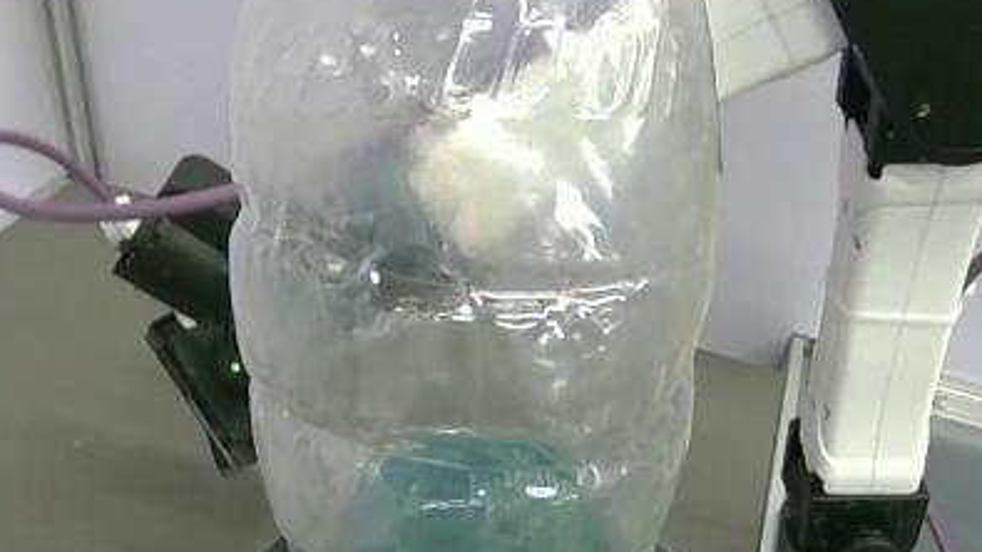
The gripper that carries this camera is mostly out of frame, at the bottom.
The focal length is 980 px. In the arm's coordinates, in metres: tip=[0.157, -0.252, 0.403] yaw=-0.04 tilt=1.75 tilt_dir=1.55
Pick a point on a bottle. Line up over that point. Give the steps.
Bottle: at (478, 95)
Where the gripper would land: below the picture
Gap right in the picture ~ -0.004 m
Gap up in the picture ~ -0.020 m, ignoring height (the point only appears above the landing spot because of the viewpoint)
Picture right, in the arm's axes = (cos(yaw), sin(yaw)) = (cos(-0.04), sin(-0.04)) = (0.999, -0.040)
Picture up, in the arm's axes = (-sin(yaw), cos(yaw)) = (0.040, 0.999)
Move = gap right * picture right + gap up * picture up = -0.004 * (0.999, -0.040) + (-0.020) * (0.040, 0.999) = (-0.005, -0.020) m
Goal = tip + move = (0.157, -0.252) + (-0.005, -0.020) = (0.152, -0.272) m
Length of the move = sqrt((-0.005)**2 + (-0.020)**2) = 0.021 m
Lined up before moving (within 0.02 m)? 0.021 >= 0.02, so no
